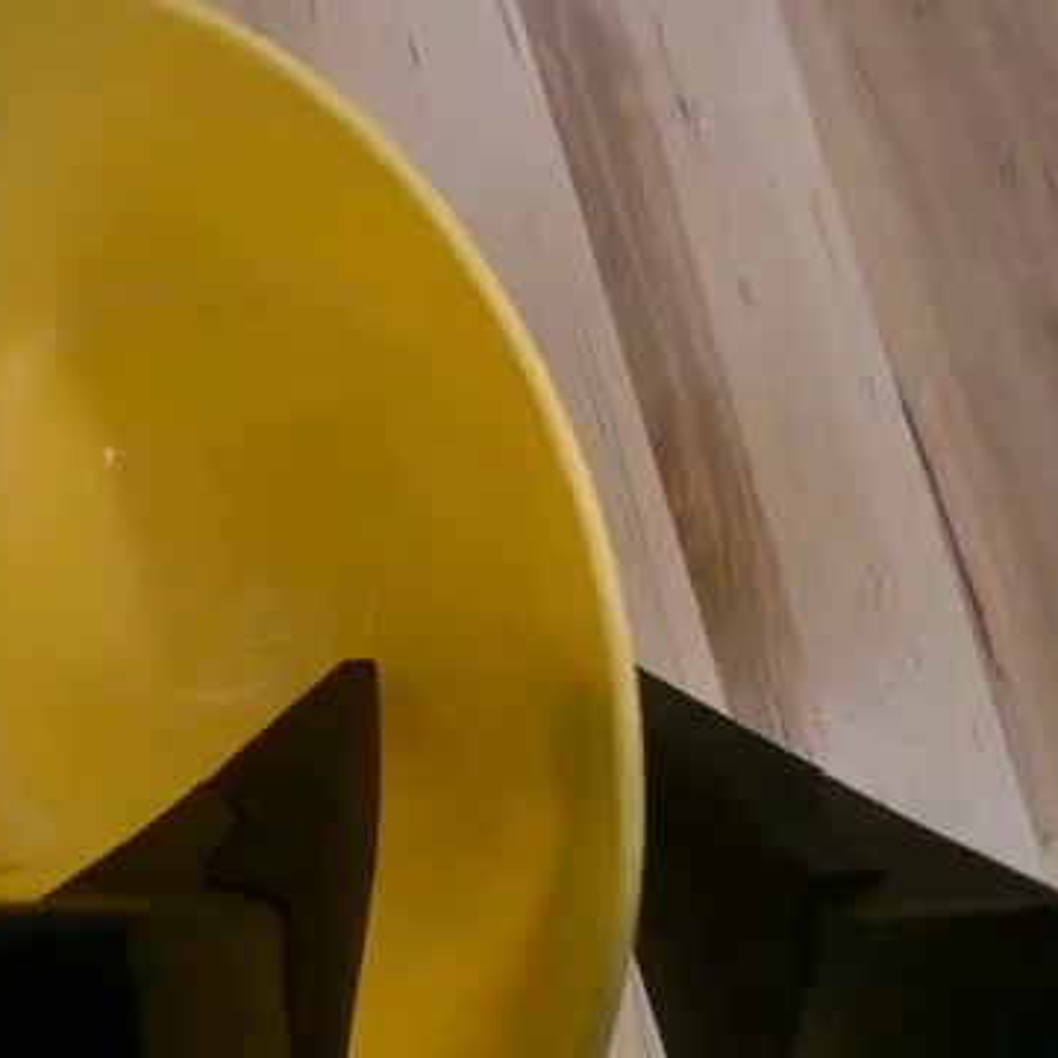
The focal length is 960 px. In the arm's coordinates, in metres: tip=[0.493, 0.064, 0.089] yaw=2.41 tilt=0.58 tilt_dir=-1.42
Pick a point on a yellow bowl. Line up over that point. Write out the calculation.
Yellow bowl: at (127, 454)
Spot straight below the gripper: (505, 694)
Gap right in the picture ~ -0.053 m
Gap up in the picture ~ 0.029 m
Picture right, in the arm's axes = (cos(yaw), sin(yaw)) = (cos(2.41), sin(2.41)) = (-0.744, 0.668)
Picture up, in the arm's axes = (-sin(yaw), cos(yaw)) = (-0.668, -0.744)
Move = gap right * picture right + gap up * picture up = -0.053 * (-0.744, 0.668) + 0.029 * (-0.668, -0.744) = (0.020, -0.057) m
Target = tip + move = (0.493, 0.064) + (0.020, -0.057) = (0.513, 0.007) m
Length of the move = sqrt(0.020**2 + (-0.057)**2) = 0.060 m
Lined up before moving (within 0.02 m)? 0.060 >= 0.02, so no
